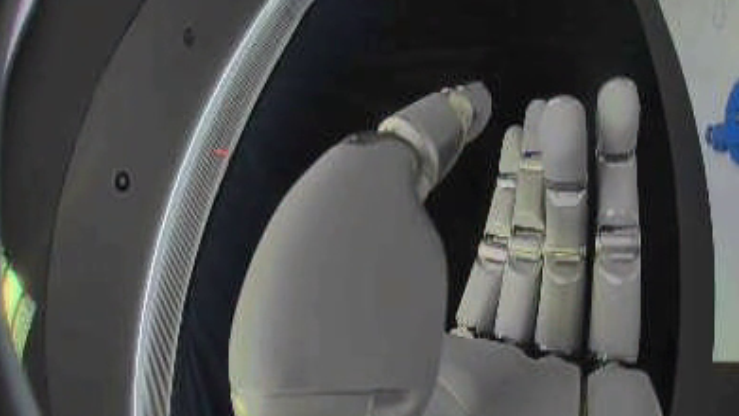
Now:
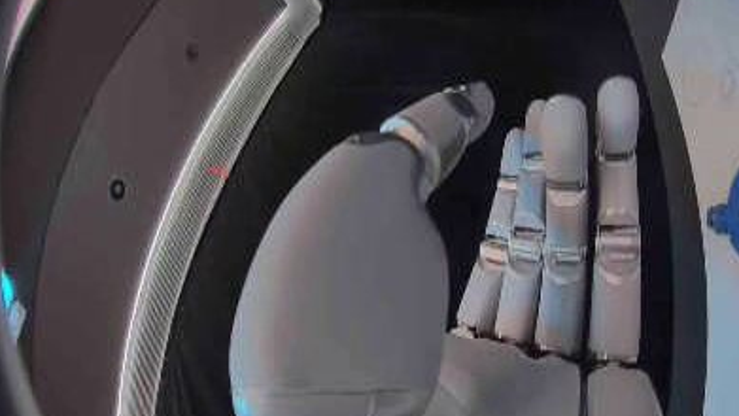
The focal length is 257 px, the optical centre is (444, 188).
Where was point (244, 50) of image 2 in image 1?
[241, 31]
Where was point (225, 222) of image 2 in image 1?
[231, 202]
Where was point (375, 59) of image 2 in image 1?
[374, 27]
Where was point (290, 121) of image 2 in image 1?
[291, 96]
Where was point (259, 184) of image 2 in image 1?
[263, 161]
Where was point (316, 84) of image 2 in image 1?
[315, 57]
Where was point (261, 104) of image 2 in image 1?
[261, 84]
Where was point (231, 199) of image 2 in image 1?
[235, 179]
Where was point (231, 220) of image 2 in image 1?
[237, 200]
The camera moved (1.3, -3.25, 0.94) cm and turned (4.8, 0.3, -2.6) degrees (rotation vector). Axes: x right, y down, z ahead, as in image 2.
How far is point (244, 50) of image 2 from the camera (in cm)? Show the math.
Same point in image 1: (241, 31)
Lens distortion: too large to triangulate
Depth by eye ≈ 96.0 cm
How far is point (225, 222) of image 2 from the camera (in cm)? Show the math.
Same point in image 1: (231, 202)
Lens distortion: too large to triangulate
Depth by eye ≈ 84.5 cm
